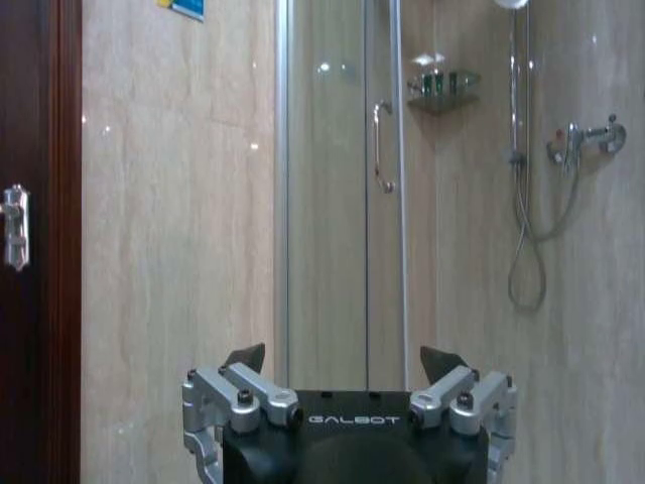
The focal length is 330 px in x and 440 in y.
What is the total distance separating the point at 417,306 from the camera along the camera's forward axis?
1.402 m

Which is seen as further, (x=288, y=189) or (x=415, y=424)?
(x=288, y=189)

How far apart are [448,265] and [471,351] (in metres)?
0.281

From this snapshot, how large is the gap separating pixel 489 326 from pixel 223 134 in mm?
1106

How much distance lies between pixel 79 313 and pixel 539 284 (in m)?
1.371

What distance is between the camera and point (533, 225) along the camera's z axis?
1173 mm

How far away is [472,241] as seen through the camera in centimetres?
135.1

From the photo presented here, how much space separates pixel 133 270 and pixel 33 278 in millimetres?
206

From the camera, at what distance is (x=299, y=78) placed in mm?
1034

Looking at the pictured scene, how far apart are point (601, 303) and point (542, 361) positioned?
0.232m

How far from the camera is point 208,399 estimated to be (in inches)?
6.06

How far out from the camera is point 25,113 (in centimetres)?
74.6

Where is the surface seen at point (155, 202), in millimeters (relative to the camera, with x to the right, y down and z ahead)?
(-425, -76, 819)

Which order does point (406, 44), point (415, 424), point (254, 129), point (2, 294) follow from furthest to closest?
point (406, 44)
point (254, 129)
point (2, 294)
point (415, 424)

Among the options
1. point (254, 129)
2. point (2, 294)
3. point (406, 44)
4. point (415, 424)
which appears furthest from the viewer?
point (406, 44)

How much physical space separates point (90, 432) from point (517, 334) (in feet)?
4.350

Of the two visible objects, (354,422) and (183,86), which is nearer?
(354,422)

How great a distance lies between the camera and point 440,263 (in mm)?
1455

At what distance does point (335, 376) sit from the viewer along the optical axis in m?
0.804

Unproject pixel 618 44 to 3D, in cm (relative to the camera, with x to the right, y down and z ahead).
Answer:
(90.7, -45.7, 100.9)

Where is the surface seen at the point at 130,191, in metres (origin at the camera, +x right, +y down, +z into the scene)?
(-0.471, -0.093, 0.789)

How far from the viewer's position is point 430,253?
1457mm

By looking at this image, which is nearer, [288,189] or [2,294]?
[2,294]
